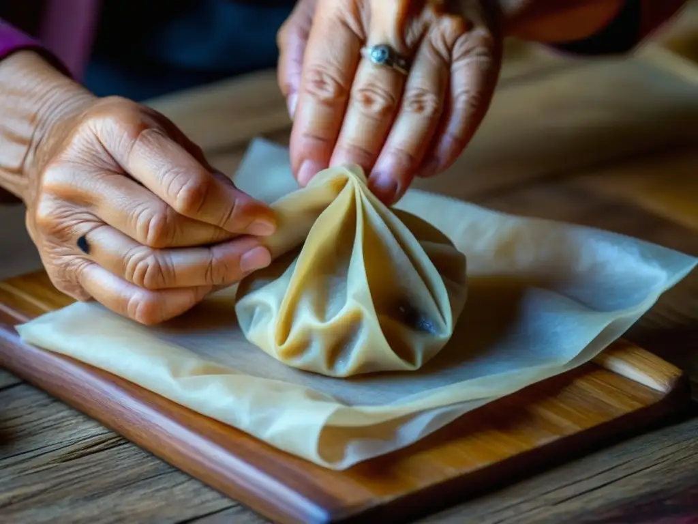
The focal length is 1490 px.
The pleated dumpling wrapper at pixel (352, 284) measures 0.078 meters across.
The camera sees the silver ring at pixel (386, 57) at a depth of 0.573 meters.
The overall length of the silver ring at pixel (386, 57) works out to 0.019 meters.
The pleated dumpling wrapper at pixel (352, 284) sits 0.515 meters from the camera.
